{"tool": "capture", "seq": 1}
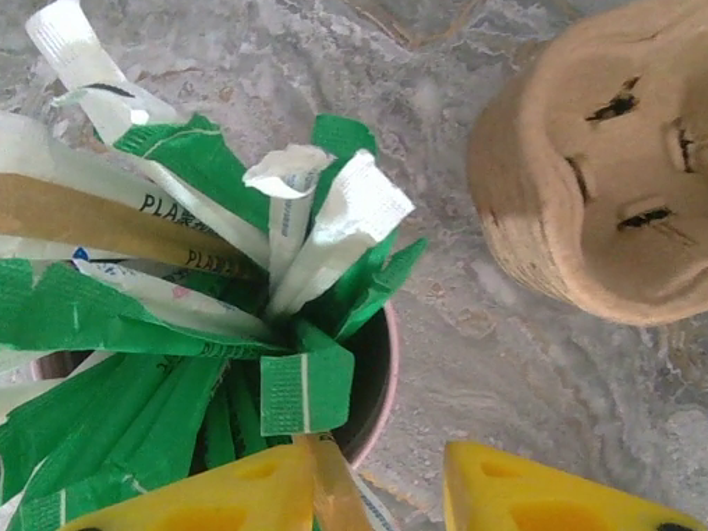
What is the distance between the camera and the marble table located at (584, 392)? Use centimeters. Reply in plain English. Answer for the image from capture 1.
Depth: 31.8 centimetres.
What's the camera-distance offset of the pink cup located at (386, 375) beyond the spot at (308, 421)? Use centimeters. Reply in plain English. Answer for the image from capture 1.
The gap is 5.8 centimetres.
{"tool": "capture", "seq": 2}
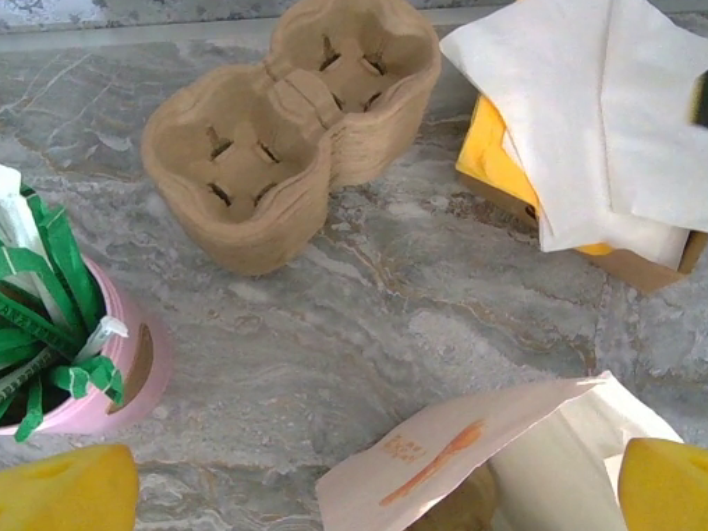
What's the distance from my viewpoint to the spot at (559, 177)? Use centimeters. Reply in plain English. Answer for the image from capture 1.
The depth is 17.8 centimetres.
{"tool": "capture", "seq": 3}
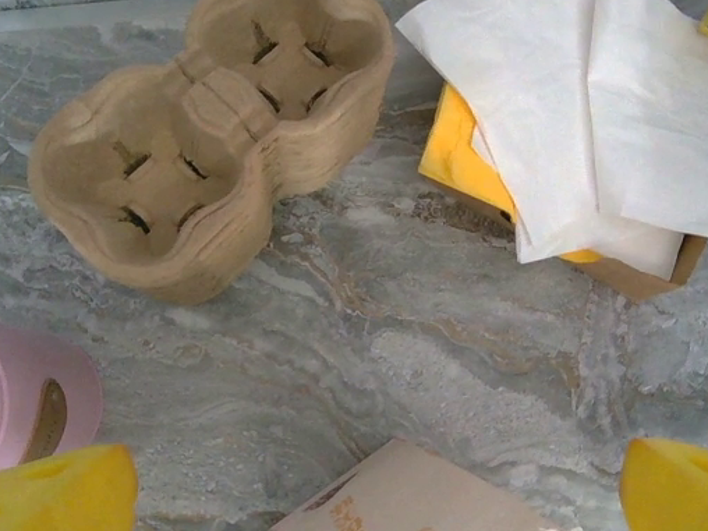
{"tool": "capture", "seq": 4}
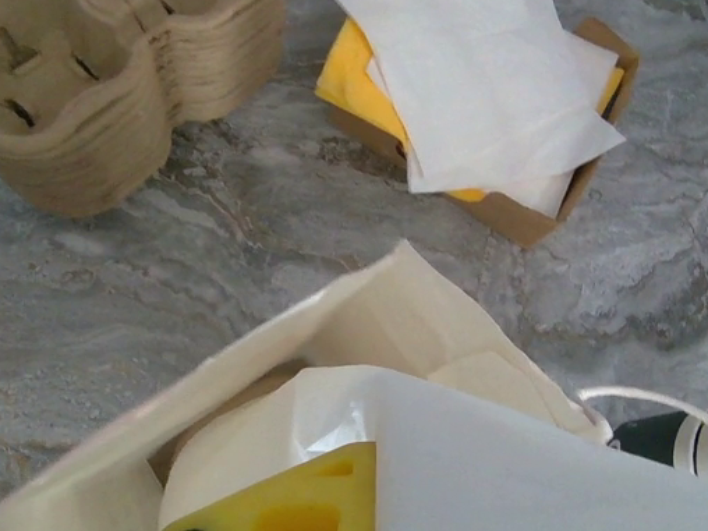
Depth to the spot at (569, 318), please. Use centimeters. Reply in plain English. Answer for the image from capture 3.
Maybe 43.5 centimetres.
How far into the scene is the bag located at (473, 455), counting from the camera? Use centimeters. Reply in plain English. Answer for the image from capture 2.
Approximately 19.3 centimetres.
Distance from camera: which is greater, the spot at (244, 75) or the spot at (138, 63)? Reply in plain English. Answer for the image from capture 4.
I'd go with the spot at (244, 75).
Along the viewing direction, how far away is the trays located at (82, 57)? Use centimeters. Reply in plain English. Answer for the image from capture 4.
Approximately 32.4 centimetres.
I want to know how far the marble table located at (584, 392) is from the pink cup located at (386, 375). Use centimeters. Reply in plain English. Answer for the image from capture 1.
Around 20.8 centimetres.
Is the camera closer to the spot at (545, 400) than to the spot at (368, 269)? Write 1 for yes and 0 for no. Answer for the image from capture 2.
1
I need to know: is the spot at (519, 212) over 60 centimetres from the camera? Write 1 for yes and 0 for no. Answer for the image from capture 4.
0
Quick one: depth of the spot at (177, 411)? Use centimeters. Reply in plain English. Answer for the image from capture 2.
I'd estimate 42.3 centimetres.
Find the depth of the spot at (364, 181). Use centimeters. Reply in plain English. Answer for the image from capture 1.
Its depth is about 9.3 centimetres.
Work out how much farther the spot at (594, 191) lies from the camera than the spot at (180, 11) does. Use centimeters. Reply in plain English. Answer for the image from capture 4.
The gap is 15.2 centimetres.
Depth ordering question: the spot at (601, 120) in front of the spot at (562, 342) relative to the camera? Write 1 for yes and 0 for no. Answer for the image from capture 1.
1
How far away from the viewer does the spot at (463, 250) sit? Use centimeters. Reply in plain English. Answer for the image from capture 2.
Roughly 48.6 centimetres from the viewpoint.
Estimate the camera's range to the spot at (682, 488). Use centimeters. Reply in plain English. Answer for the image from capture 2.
Roughly 7.4 centimetres from the viewpoint.
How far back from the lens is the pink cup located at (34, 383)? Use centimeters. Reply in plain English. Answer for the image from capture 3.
The depth is 28.2 centimetres.
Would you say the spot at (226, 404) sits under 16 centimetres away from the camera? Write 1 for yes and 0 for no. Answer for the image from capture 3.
0
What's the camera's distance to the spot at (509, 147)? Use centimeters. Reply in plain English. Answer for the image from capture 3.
38.9 centimetres from the camera.
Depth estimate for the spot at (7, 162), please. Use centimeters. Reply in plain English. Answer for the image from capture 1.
11.0 centimetres from the camera.
